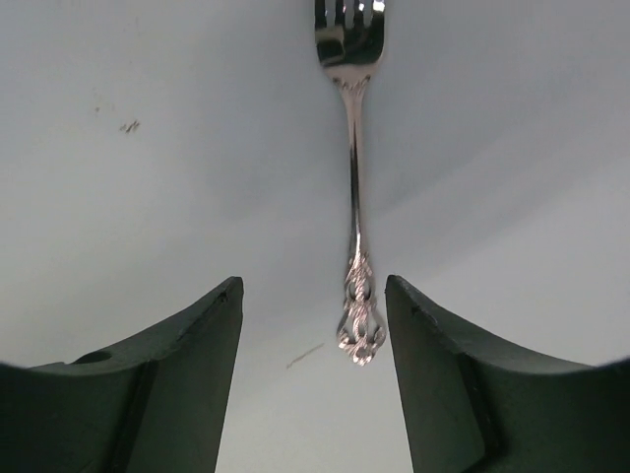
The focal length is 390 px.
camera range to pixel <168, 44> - 142 mm
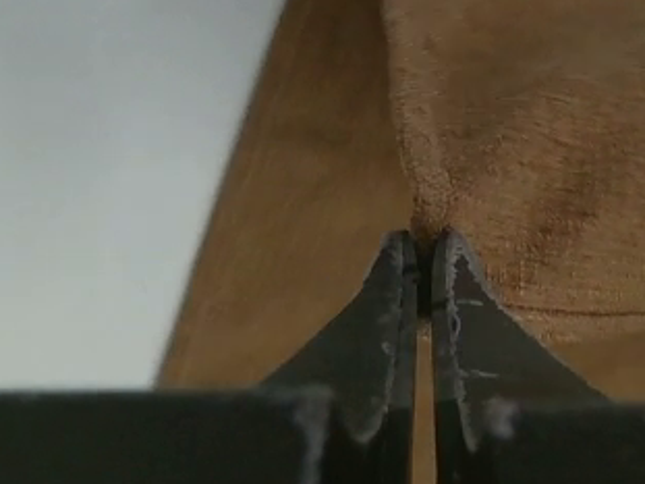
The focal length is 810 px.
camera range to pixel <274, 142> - 251 mm
